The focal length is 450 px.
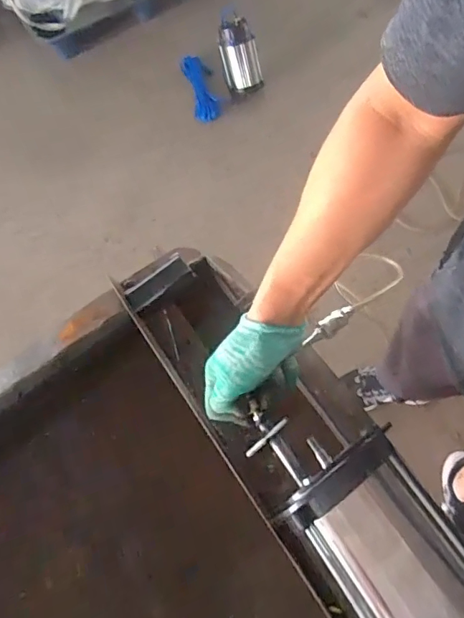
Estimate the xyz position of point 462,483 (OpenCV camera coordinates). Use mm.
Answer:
(537, 391, 1085)

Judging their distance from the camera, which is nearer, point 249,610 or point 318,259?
point 318,259

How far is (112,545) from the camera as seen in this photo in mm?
779

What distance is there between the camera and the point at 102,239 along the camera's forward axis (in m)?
1.548

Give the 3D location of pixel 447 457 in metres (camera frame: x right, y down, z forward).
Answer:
(0.566, 0.374, 1.220)

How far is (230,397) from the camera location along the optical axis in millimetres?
465

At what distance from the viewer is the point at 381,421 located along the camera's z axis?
1.248 metres

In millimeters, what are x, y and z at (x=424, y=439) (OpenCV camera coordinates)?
(518, 334, 1241)

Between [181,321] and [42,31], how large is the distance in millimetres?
1685

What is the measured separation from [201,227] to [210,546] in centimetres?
103.2

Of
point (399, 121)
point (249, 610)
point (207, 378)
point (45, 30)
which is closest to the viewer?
point (399, 121)

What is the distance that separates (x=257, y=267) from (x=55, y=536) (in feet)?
3.402

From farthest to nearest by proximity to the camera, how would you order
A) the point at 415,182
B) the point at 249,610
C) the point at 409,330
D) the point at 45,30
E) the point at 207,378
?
the point at 45,30, the point at 249,610, the point at 409,330, the point at 207,378, the point at 415,182

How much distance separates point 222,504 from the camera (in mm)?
816

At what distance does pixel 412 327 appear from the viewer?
0.640 meters

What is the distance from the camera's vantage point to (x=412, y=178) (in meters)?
0.389

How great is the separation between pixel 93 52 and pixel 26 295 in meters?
1.115

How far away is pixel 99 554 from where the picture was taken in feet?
2.532

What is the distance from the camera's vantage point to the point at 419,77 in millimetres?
295

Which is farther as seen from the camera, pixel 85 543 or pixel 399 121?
pixel 85 543

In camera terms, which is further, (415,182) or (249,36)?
(249,36)

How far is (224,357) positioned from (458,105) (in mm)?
309

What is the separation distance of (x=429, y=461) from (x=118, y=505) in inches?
32.33
